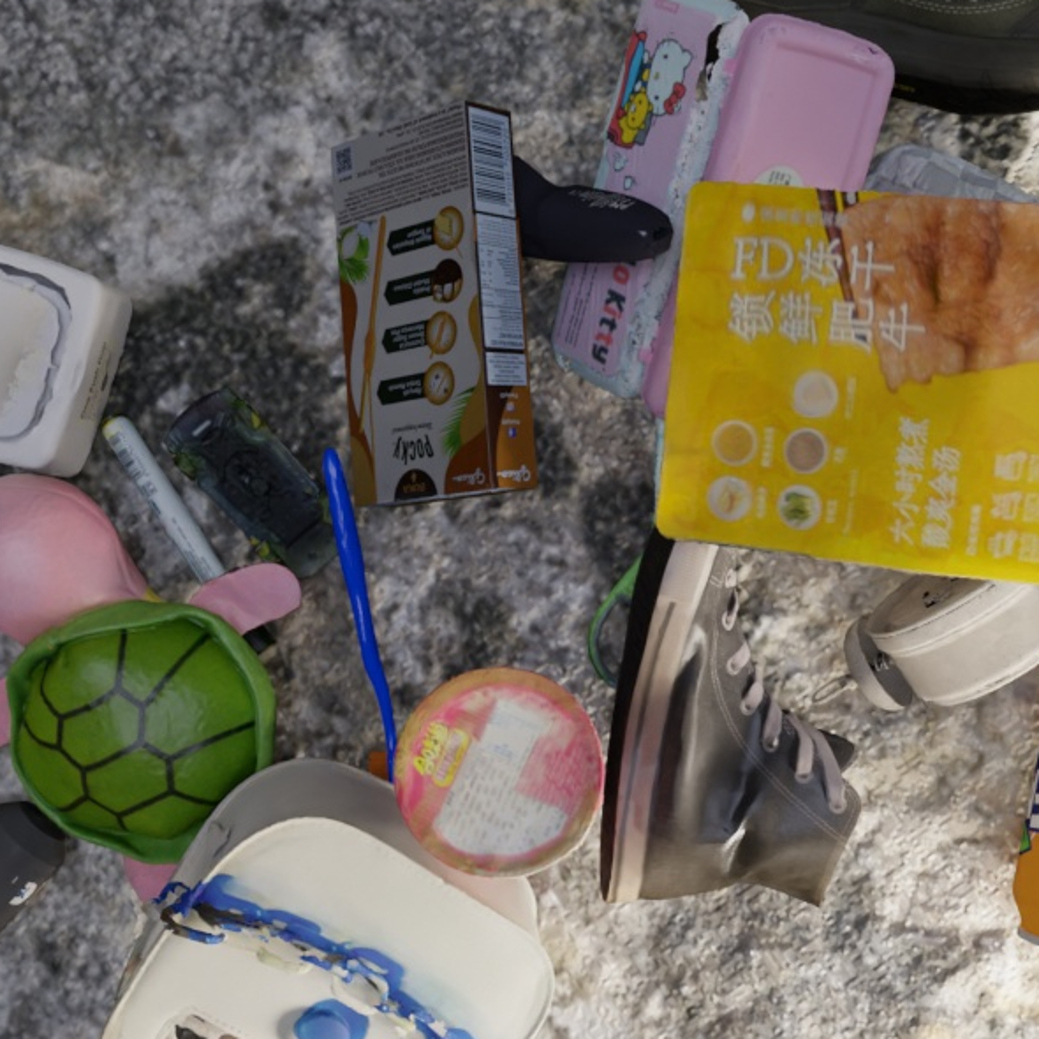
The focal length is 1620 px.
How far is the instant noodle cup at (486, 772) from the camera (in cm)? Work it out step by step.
Edges: (393, 772), (604, 772)
Actual span parallel to the image plane: about 10.3 cm
Apparent span = 604 - 393 = 211 px
Distance from the camera = focal length * actual span / apparent span = 1620 * 10.3 / 211 = 79.1 cm
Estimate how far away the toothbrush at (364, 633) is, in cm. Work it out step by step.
Edges: (326, 449), (392, 777)
Actual span parallel to the image plane: about 17.1 cm
Apparent span = sqrt((392 - 326)^2 + (777 - 449)^2) = 335 px
Distance from the camera = focal length * actual span / apparent span = 1620 * 17.1 / 335 = 82.7 cm
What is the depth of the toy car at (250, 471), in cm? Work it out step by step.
Edges: (184, 409), (332, 561)
Actual span parallel to the image plane: about 10.9 cm
Apparent span = sqrt((332 - 184)^2 + (561 - 409)^2) = 212 px
Distance from the camera = focal length * actual span / apparent span = 1620 * 10.9 / 212 = 83.3 cm
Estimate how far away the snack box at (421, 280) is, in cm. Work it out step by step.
Edges: (416, 118), (447, 499)
Actual span parallel to the image plane: about 19.1 cm
Apparent span = sqrt((447 - 416)^2 + (499 - 118)^2) = 382 px
Distance from the camera = focal length * actual span / apparent span = 1620 * 19.1 / 382 = 81.0 cm
